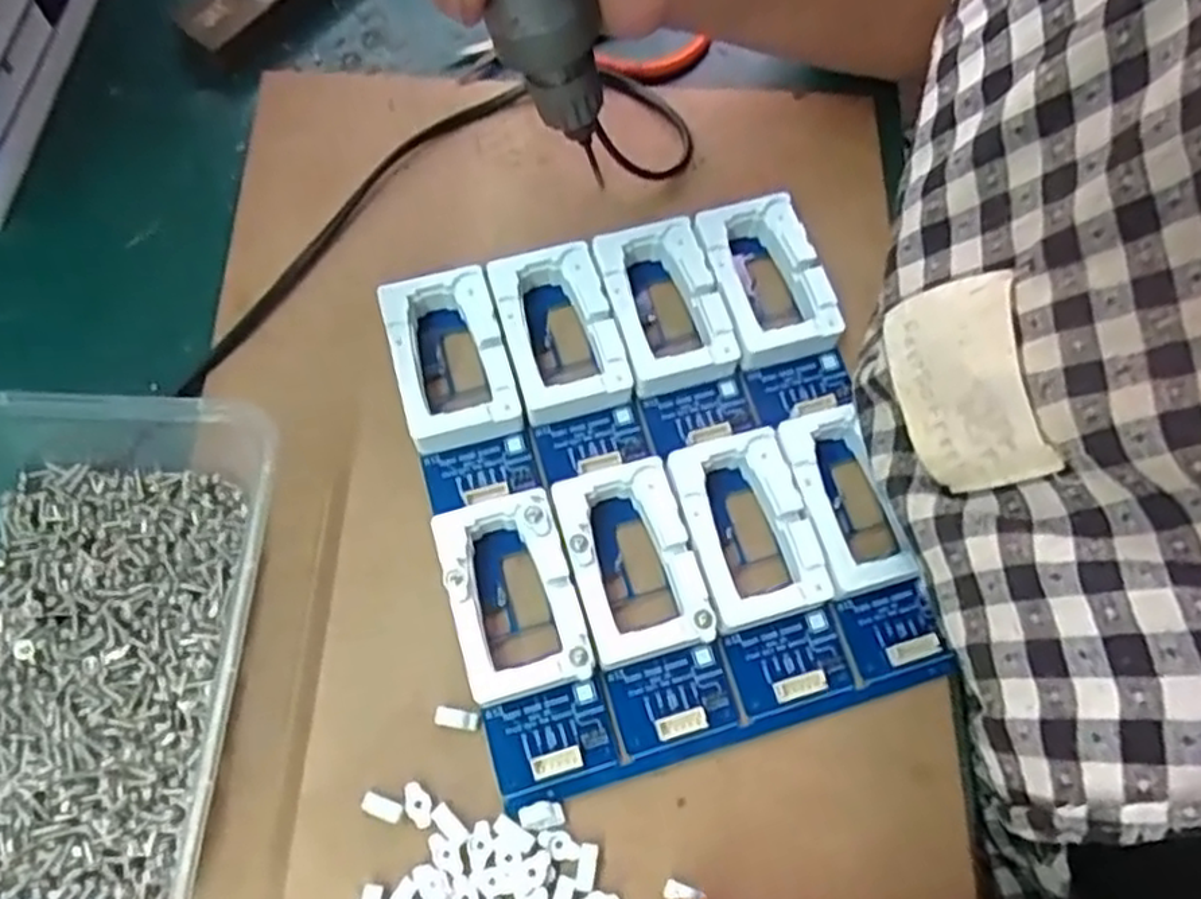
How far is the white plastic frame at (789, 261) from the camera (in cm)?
32.9
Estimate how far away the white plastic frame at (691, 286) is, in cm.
32.4
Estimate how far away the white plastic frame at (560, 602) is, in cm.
28.4
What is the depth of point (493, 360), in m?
0.304
